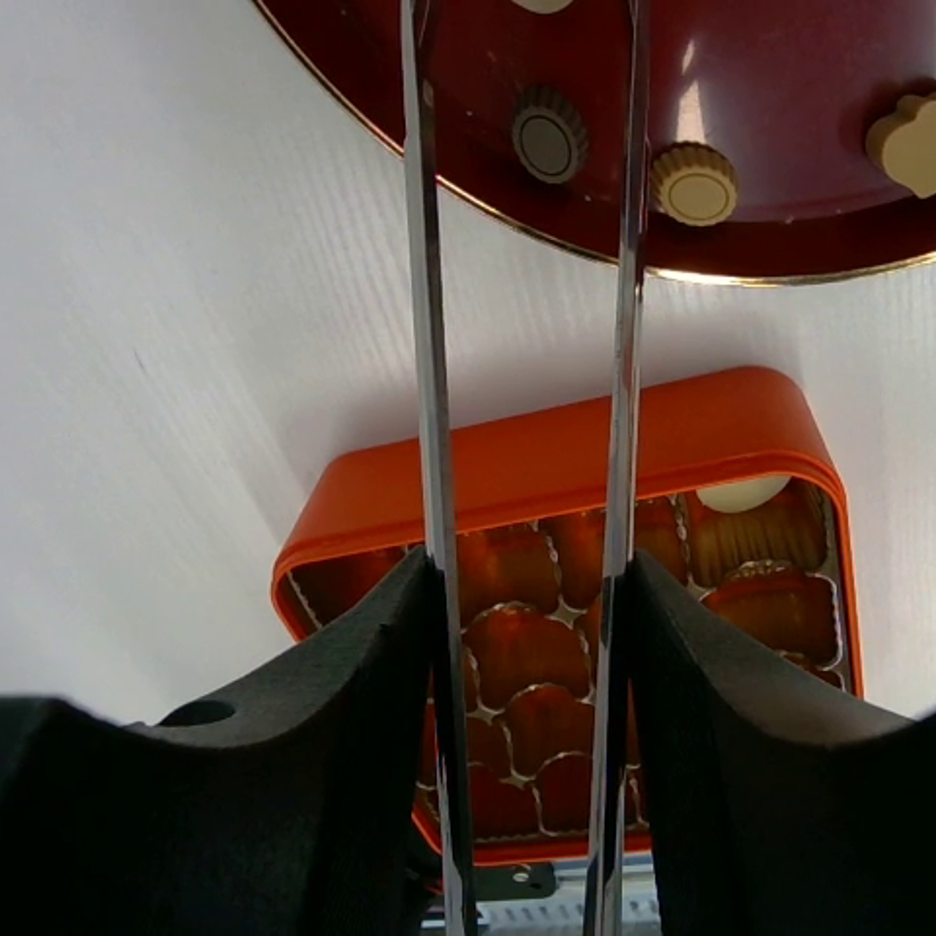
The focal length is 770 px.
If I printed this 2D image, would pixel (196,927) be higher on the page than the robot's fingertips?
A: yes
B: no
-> B: no
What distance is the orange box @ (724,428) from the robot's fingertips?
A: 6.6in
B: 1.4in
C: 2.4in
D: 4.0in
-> D: 4.0in
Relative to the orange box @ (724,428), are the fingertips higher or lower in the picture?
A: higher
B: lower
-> B: lower
